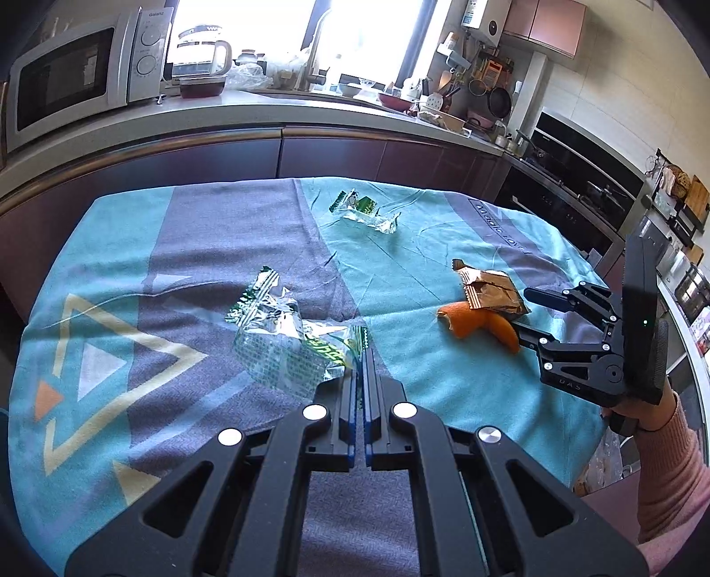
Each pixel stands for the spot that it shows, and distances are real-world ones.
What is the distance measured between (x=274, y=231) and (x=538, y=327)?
30.2 cm

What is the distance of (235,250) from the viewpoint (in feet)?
0.722

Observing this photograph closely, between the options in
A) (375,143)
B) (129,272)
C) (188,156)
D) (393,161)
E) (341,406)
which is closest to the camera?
(341,406)

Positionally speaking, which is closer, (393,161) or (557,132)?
(393,161)

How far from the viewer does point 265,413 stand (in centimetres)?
13.4

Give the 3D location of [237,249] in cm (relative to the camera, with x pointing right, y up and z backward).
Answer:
(-10.4, 3.4, -22.2)

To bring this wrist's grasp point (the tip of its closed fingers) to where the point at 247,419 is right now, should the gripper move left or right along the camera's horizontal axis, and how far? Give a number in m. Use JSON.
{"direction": "left", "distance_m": 0.059}

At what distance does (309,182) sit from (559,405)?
38.6 centimetres

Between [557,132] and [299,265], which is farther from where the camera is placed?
[557,132]

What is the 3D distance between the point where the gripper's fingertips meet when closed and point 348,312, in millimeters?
79

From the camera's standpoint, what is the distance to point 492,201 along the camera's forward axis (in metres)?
1.428

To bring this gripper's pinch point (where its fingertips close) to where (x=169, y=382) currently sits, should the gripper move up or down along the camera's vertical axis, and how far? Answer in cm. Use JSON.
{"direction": "down", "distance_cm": 2.0}

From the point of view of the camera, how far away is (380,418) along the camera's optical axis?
77 mm

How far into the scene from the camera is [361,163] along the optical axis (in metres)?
0.695

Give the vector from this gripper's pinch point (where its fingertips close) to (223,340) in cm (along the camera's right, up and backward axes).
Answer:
(-8.6, 0.1, -2.9)

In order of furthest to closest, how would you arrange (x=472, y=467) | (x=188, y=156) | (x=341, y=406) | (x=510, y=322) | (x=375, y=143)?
(x=375, y=143), (x=188, y=156), (x=510, y=322), (x=341, y=406), (x=472, y=467)

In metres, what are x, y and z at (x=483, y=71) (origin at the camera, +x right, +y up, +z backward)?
(0.900, 1.550, -1.340)

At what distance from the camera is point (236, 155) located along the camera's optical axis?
45.7 cm

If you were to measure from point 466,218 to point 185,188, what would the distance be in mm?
420

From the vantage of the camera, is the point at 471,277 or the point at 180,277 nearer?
the point at 180,277

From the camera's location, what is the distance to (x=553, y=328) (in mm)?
262

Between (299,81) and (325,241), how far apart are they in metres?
0.944

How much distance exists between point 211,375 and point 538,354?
24.4 cm

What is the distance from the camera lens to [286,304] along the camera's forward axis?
12.0 cm

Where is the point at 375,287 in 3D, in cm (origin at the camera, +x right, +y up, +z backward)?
(1.5, 0.0, -23.7)

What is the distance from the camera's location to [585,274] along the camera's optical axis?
0.438 metres

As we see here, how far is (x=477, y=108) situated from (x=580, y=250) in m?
1.214
